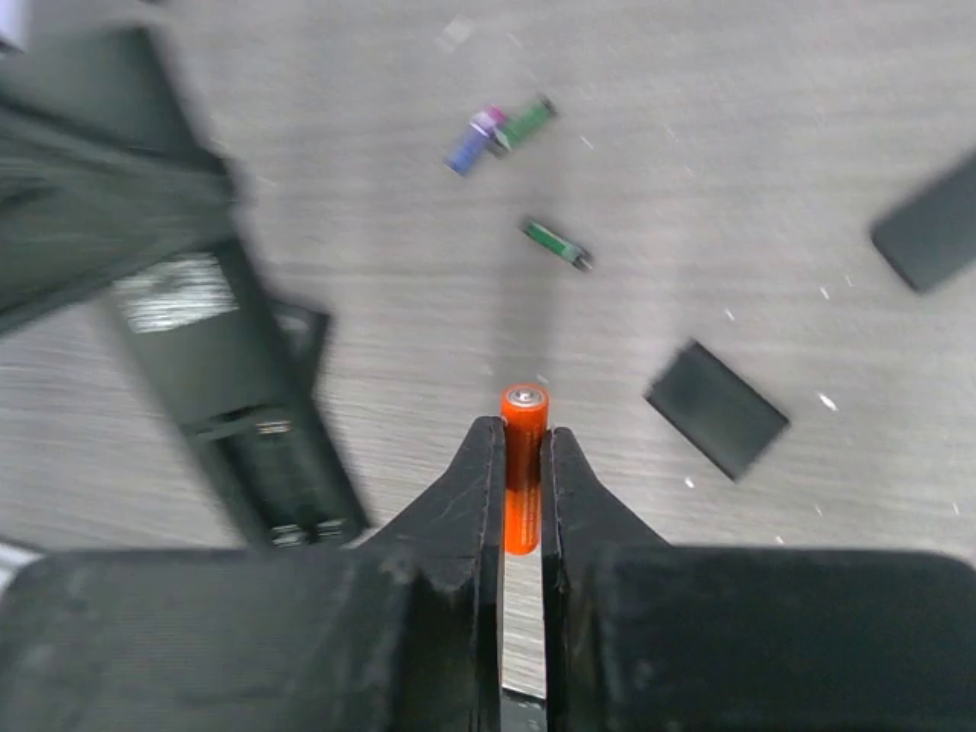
> How much jaw opening does the black cover plate require?
Maybe 0.039 meters.
> Which has the larger distance to the camera, the black cover plate or the orange battery @ (523,458)?
My answer is the black cover plate.
> What is the direct line distance between the black cover plate @ (717,409) and the blue battery @ (470,147)?
Roughly 0.202 meters.
